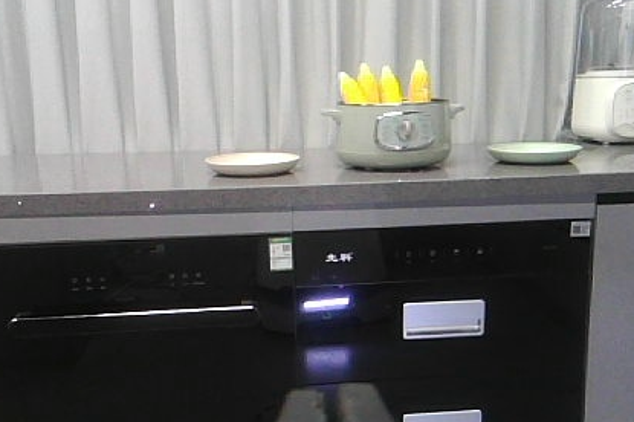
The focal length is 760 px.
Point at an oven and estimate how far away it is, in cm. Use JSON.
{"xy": [459, 317], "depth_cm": 147.2}
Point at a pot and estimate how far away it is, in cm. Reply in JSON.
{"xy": [404, 135], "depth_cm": 145.4}
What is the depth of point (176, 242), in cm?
137.5
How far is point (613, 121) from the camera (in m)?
1.828
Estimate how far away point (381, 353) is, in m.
1.471
